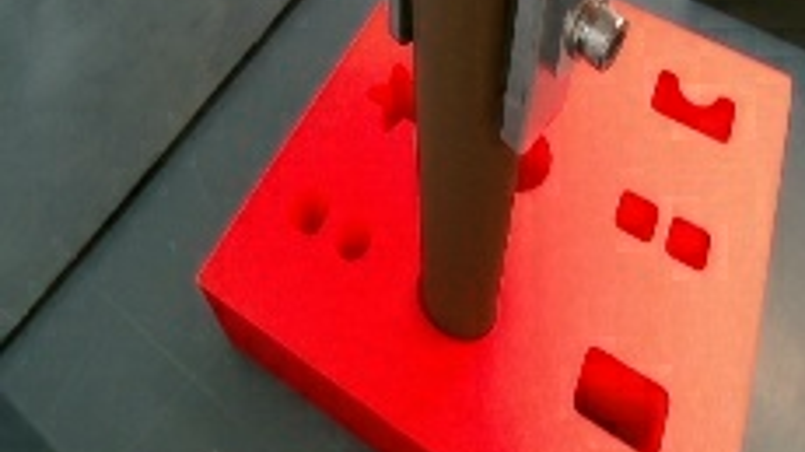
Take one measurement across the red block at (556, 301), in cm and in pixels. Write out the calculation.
Physical span ≈ 24.1 cm
Opposite edges: (215, 252), (755, 330)
Apparent span = √((755 − 215)² + (330 − 252)²) = 546 px
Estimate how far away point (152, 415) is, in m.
0.267
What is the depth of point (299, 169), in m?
0.273
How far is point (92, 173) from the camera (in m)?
0.308
